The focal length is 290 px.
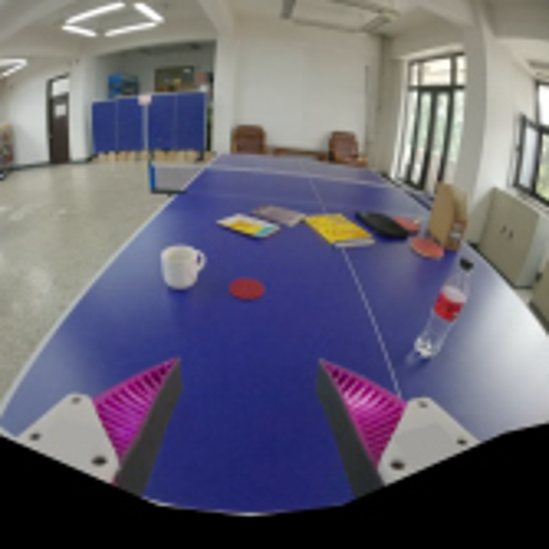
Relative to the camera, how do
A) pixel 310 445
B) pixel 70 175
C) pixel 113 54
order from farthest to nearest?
pixel 113 54 > pixel 70 175 > pixel 310 445

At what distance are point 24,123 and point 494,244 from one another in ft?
36.12

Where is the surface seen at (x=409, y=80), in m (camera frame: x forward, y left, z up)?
(4.660, -3.077, 4.119)

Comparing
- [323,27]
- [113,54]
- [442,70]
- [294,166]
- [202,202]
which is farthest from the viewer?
[113,54]

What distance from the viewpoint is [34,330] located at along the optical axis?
1.40 m

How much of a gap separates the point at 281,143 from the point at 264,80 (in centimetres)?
154.2

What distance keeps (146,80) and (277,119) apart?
4.71 metres

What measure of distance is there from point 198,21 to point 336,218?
6.42 m

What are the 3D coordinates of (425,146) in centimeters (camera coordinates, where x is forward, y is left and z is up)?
(460.7, -300.2, 240.4)

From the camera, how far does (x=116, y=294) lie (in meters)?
0.67

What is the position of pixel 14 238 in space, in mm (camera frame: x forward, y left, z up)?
(2334, 3081, 372)

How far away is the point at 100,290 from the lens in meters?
0.67

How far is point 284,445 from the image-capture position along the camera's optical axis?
39.8cm

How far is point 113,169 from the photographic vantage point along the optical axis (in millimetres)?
5243

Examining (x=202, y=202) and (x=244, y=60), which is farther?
(x=244, y=60)

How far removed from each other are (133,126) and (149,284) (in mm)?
6525

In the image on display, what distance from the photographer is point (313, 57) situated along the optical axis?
16.483 ft

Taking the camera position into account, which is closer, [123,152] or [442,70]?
[442,70]

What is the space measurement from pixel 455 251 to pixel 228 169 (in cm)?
162.0

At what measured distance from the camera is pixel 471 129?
2.60m

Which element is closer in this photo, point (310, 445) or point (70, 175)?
point (310, 445)

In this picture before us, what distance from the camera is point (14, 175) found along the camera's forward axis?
5059 mm

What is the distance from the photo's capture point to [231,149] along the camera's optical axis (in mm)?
5838
